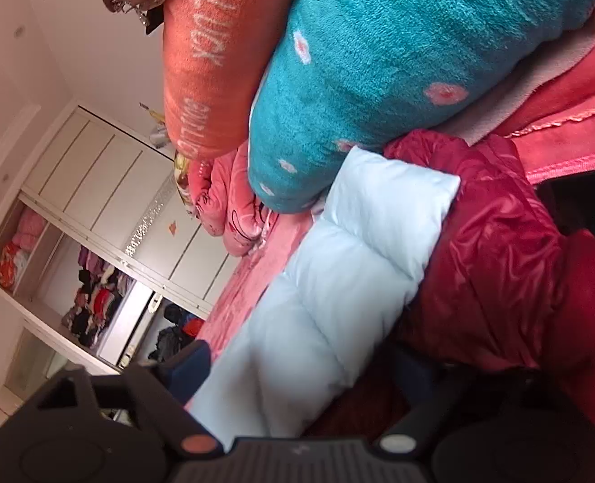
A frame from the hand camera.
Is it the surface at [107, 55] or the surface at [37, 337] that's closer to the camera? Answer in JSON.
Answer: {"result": "surface at [107, 55]"}
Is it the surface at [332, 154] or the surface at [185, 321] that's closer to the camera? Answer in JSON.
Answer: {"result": "surface at [332, 154]"}
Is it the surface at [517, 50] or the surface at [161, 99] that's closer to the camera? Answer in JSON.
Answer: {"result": "surface at [517, 50]"}
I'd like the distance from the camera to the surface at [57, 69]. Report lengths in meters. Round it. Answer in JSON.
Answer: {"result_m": 1.8}
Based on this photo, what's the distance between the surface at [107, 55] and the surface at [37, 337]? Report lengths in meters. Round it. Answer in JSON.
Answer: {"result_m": 2.7}
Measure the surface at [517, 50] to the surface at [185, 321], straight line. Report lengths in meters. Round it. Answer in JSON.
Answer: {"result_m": 2.6}
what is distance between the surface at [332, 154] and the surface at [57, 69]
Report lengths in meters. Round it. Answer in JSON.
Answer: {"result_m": 2.6}
